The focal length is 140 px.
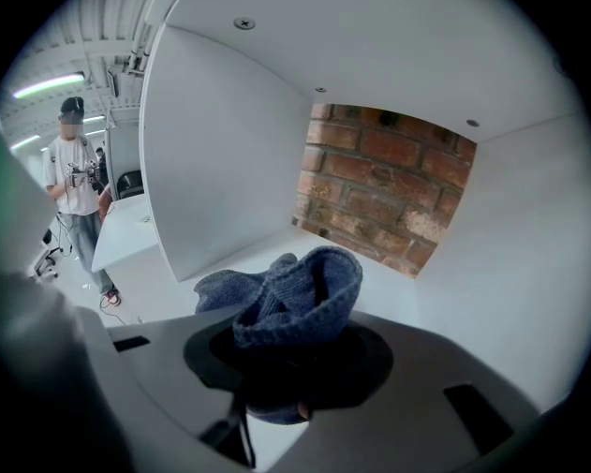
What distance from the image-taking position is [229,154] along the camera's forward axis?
0.122 meters

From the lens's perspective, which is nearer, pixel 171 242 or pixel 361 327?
pixel 361 327

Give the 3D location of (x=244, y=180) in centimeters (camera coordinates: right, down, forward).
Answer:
(-5.9, -6.5, 15.3)

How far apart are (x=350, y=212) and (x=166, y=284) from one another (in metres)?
0.340

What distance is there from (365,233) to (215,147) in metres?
0.310

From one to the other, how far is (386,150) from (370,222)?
0.149 metres

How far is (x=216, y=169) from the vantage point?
118mm

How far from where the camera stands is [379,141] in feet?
0.713

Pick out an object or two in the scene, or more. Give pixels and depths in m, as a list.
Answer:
- shelf (219, 263): 0.164 m
- brick back wall (378, 185): 0.251 m

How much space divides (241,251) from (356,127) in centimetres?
31.1

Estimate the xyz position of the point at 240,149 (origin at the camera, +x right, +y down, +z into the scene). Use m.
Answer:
(-0.058, -0.091, 0.129)

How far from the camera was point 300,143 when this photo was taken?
8.10 inches

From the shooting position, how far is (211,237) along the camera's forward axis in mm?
144

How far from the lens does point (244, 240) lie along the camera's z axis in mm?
195

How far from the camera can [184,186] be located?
98 millimetres

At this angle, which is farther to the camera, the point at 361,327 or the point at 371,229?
the point at 371,229

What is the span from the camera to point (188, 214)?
0.112m

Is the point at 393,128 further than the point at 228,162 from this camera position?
Yes
